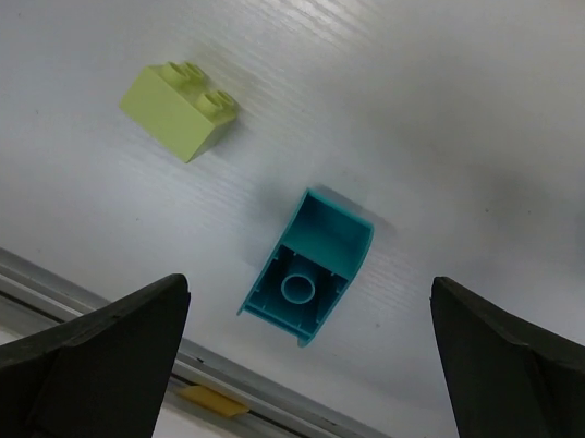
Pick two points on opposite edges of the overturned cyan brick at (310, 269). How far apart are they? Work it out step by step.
Physical size ≈ 6.0 cm
Edge pixels: (278, 327), (346, 205)
Size in pixels = sqrt((346 - 278)^2 + (327 - 205)^2) = 140 px
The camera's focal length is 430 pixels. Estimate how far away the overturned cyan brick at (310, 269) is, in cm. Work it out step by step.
Distance = focal length * physical size / size in pixels = 430 * 6.0 / 140 = 18.4 cm
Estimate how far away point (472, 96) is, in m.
0.172
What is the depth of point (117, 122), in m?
0.186
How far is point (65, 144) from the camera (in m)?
0.192
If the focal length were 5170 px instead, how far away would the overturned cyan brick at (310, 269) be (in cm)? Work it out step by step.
Distance = focal length * physical size / size in pixels = 5170 * 6.0 / 140 = 221.6 cm
